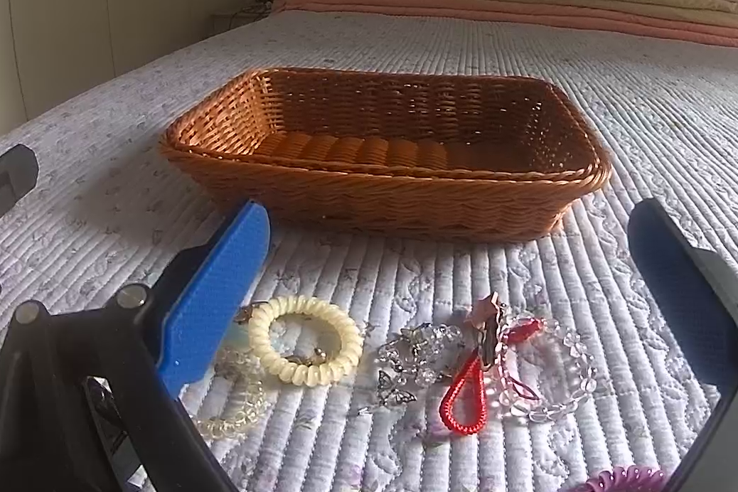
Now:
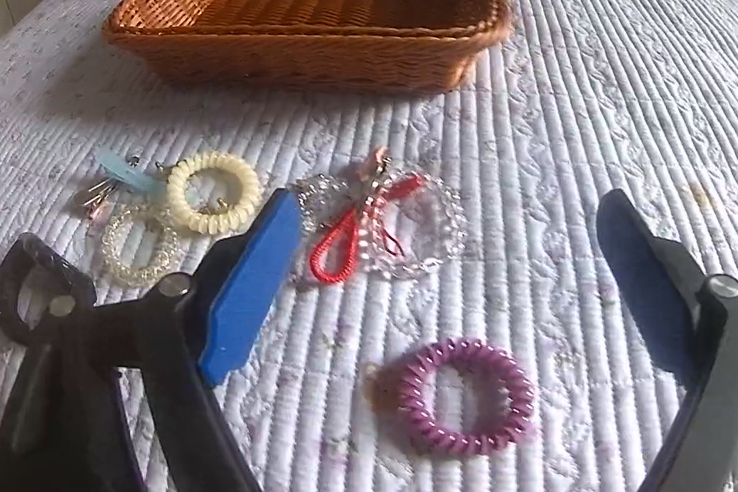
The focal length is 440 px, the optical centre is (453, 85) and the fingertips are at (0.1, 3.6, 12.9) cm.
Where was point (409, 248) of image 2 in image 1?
[538, 392]
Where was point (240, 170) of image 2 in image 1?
[335, 318]
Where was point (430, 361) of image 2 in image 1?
out of view
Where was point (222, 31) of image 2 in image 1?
[312, 166]
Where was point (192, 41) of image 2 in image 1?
[277, 173]
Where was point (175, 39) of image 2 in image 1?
[256, 168]
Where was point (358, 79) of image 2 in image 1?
[454, 226]
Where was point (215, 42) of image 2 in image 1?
[304, 177]
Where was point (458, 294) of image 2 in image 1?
[598, 429]
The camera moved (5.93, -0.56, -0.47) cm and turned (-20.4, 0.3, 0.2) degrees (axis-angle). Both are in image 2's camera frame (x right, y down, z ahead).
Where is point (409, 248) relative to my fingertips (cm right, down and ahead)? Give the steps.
Match in image 1: (538, 392)
Lens distortion: too large to triangulate
Depth: about 20.2 cm
Right of the camera: about -2.1 cm
Down from the camera: about 7.9 cm
Offset = (right, down, depth) - fingertips = (-2.1, 7.9, 20.2) - (0.1, 3.6, 12.9) = (-2.2, 4.3, 7.3) cm
Between the fingers? no
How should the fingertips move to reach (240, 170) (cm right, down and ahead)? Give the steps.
Match in image 1: (335, 318)
Lens distortion: too large to triangulate
Depth: about 22.0 cm
Right of the camera: about -11.8 cm
Down from the camera: about 4.7 cm
Offset = (right, down, depth) - fingertips = (-11.8, 4.7, 22.0) - (0.1, 3.6, 12.9) = (-11.9, 1.1, 9.1) cm
Between the fingers? no
